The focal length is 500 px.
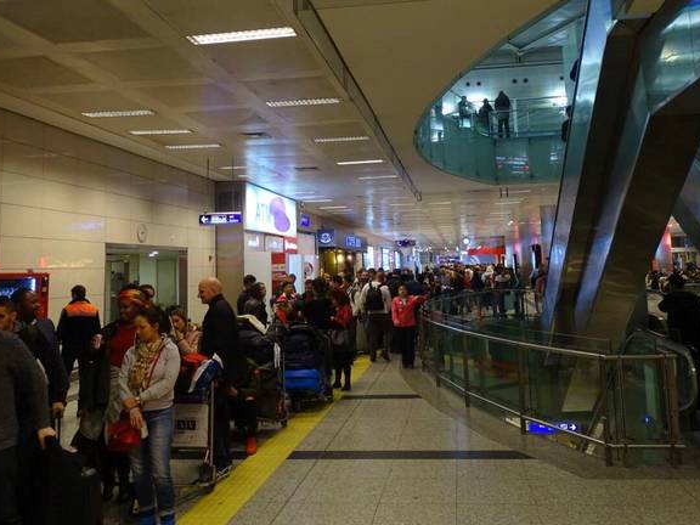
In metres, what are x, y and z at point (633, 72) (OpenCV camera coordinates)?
(3.38, -2.26, 5.82)

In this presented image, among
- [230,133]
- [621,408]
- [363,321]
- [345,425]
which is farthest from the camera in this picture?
[363,321]

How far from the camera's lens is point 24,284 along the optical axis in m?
6.72

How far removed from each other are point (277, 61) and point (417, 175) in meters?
7.55

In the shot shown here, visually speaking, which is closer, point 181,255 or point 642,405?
point 642,405

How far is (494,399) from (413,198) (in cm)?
1102

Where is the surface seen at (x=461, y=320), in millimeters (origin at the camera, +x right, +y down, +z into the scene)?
(1725, 891, 7681)

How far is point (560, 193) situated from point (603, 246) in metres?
1.37

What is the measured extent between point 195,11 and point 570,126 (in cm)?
575

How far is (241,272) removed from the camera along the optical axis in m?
13.1

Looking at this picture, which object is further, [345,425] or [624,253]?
[624,253]

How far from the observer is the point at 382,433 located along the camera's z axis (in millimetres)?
5275

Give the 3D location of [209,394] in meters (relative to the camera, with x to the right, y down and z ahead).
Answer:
(-1.09, 1.03, 3.96)

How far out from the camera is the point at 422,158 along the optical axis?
435 inches

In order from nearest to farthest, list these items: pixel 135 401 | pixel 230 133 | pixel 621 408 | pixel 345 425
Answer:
pixel 135 401, pixel 621 408, pixel 345 425, pixel 230 133

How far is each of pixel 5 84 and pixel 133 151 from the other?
141 inches

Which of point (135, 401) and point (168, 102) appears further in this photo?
point (168, 102)

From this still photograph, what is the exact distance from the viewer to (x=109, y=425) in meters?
3.35

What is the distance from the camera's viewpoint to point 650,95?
5.31 metres

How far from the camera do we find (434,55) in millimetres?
5951

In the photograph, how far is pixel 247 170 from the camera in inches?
472

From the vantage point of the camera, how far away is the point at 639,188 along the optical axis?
20.3 ft

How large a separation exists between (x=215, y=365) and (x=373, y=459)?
172cm
